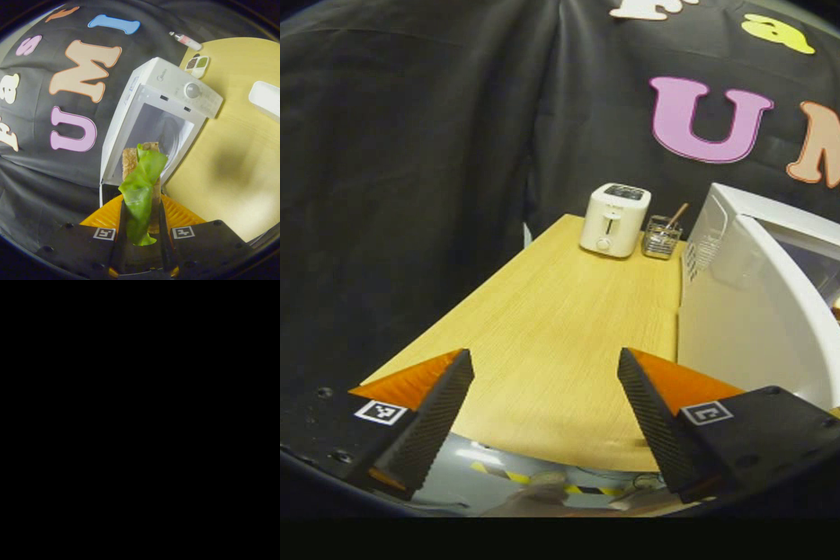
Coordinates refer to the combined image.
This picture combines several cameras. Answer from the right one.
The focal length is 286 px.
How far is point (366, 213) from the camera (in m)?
0.437
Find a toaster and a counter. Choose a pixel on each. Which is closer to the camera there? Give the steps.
Toaster: pixel (614, 219), depth ≈ 59.7 cm
Counter: pixel (549, 324), depth ≈ 43.3 cm
Compare the depths: 43.3 < 59.7
Closer: counter
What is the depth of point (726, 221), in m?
0.389
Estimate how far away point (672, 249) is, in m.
0.679
